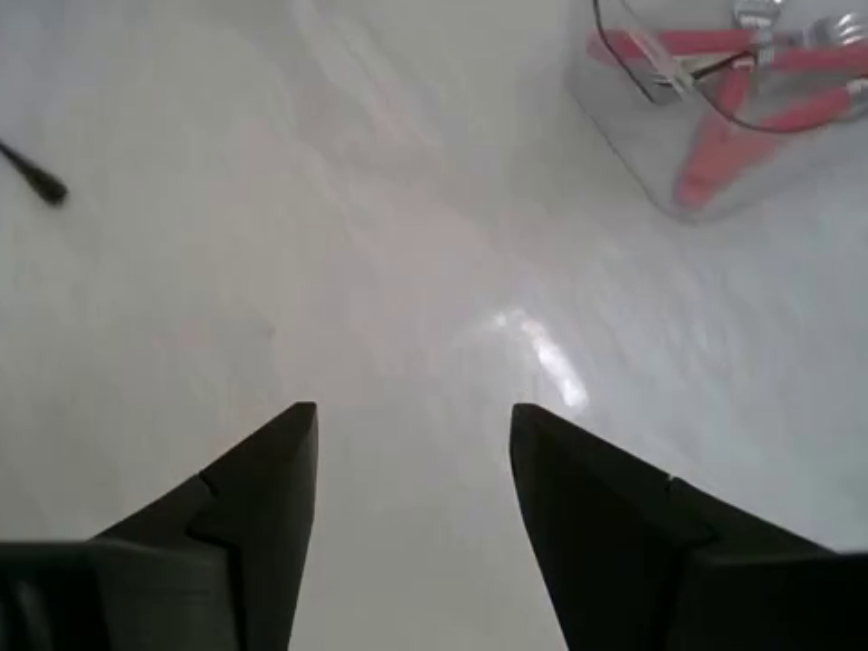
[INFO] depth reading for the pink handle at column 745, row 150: 35.6 cm.
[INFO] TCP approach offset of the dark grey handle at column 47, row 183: 35.3 cm.
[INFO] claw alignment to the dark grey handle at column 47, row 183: Left by 24.8 cm, then up by 0.5 cm.
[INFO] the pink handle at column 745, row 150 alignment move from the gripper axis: Right by 22.4 cm, then up by 3.3 cm.
